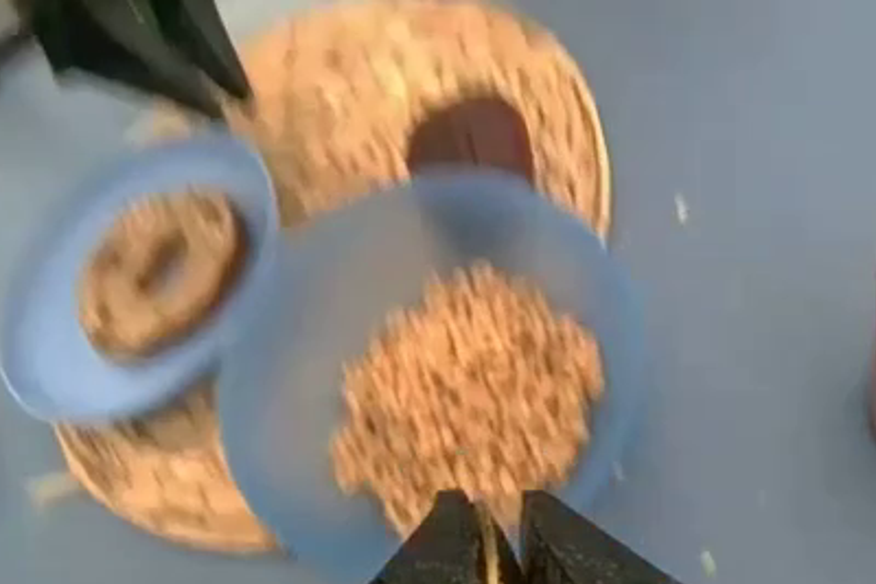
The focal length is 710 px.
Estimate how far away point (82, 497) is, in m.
0.405
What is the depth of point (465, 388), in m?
0.302
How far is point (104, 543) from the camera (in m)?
0.386
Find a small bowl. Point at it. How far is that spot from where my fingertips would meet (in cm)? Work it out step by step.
Where the fingertips would meet: pixel (491, 519), depth ~ 10.9 cm
Small bowl: pixel (73, 386), depth ~ 41.0 cm
Ahead = object depth - fingertip depth = 41.0 - 10.9 = 30.1 cm
Right of the fingertips ~ -21.4 cm
Down from the fingertips ~ -2.6 cm
Total distance = sqrt(ahead**2 + right**2 + down**2) = sqrt(30.1**2 + (-21.4)**2 + (-2.6)**2) = 37.0 cm
